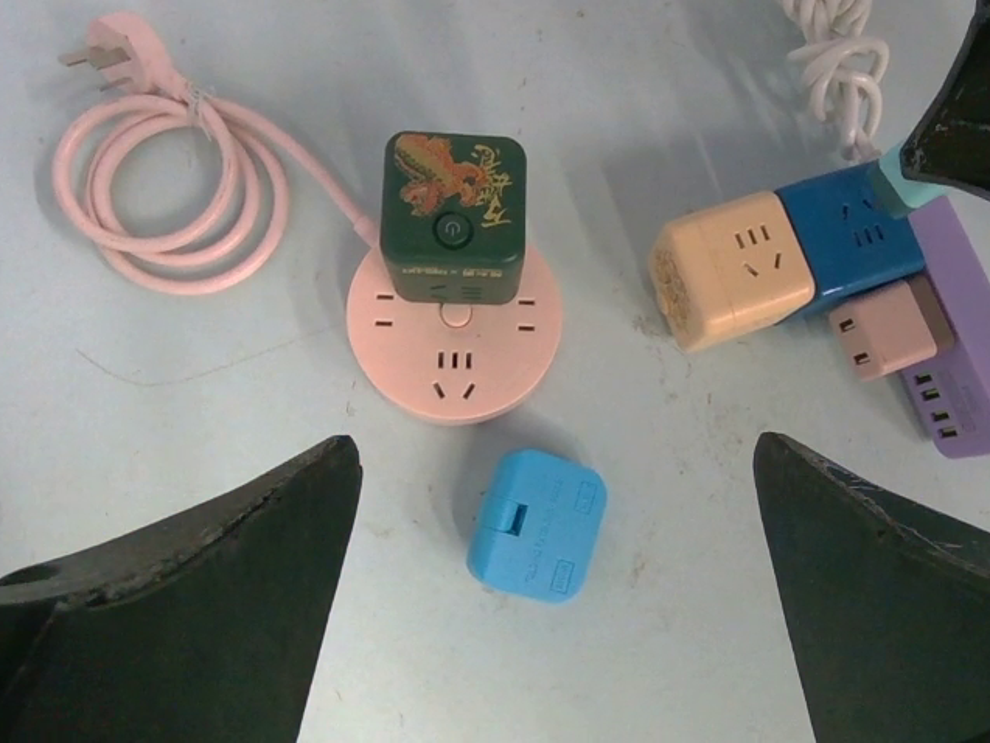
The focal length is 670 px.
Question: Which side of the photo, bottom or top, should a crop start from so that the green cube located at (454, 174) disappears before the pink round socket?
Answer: top

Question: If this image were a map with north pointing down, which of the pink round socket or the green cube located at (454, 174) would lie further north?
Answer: the pink round socket

